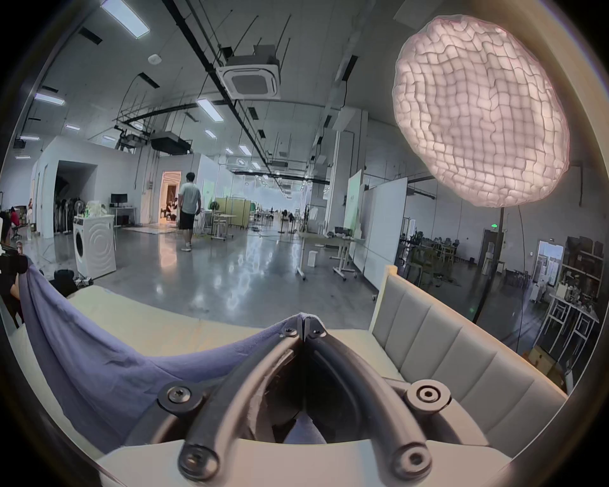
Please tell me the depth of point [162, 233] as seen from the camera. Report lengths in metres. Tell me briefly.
Point [162, 233] sits 4.69 m from the camera.
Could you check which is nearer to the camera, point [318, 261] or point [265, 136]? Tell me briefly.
Between point [318, 261] and point [265, 136], the lens is nearest to point [318, 261].
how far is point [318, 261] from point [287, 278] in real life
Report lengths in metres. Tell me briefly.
As the crow flies, point [287, 278] to point [318, 261] is 1.45 m.
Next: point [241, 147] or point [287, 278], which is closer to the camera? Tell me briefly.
For point [241, 147] versus point [287, 278], closer to the camera is point [287, 278].
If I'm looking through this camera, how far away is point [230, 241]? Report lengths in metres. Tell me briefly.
The range from the camera to point [230, 241] is 4.96 m.
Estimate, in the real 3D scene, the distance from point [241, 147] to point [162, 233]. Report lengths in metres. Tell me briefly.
Point [241, 147] and point [162, 233] are 4.33 m apart.
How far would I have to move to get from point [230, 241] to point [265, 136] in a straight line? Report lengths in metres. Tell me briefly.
The direct distance between point [230, 241] and point [265, 136] works out to 4.70 m.
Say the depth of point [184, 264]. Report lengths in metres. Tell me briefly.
Point [184, 264] lies at roughly 2.79 m from the camera.
